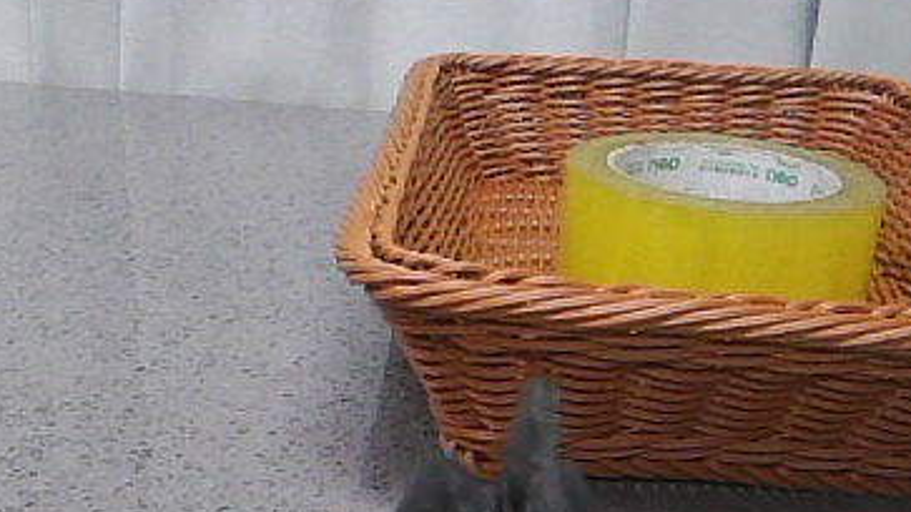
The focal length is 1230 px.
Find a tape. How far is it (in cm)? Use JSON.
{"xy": [726, 214], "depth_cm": 38.0}
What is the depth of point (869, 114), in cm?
59.0
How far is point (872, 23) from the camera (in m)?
0.758
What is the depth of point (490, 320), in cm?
29.8
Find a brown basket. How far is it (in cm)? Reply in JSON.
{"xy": [784, 362], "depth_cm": 30.4}
